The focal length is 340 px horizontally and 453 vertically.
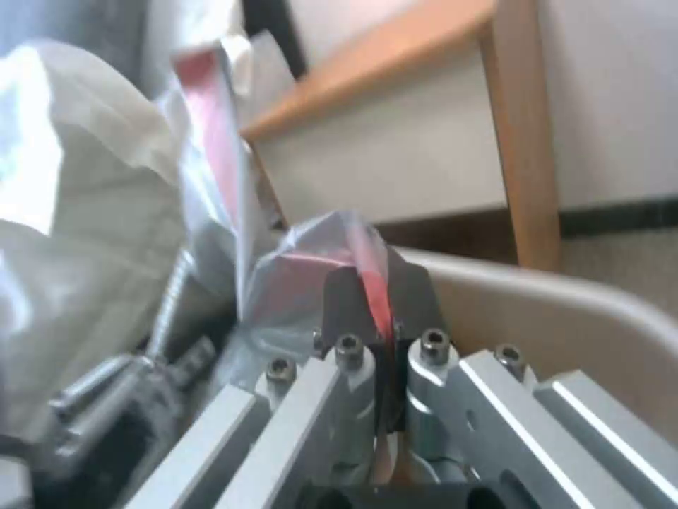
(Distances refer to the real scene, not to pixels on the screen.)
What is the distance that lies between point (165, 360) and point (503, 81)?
1.218ft

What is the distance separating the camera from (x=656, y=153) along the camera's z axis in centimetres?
60.0

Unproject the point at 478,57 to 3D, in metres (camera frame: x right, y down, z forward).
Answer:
(0.143, -0.151, 0.351)

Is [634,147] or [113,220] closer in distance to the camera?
[113,220]

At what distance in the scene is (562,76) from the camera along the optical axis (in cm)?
60.9

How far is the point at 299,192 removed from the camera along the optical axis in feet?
1.892

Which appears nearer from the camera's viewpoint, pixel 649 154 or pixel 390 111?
pixel 390 111

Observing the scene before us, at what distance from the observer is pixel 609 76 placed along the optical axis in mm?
582

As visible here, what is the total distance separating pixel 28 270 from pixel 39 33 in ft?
1.237

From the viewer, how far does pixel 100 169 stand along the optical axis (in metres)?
0.388

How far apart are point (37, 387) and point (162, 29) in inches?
20.17

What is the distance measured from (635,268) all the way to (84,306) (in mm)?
844

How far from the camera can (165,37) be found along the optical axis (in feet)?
2.113

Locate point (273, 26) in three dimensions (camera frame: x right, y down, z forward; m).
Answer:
(-0.150, -0.384, 0.774)

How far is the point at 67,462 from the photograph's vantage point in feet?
0.527

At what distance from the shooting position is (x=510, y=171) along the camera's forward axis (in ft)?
1.293

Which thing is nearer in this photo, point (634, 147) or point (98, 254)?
point (98, 254)

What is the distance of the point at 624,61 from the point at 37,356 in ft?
2.868

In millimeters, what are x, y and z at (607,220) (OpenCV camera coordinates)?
(528, -47, 669)

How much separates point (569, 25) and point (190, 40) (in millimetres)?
677

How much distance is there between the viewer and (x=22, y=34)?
0.568 meters
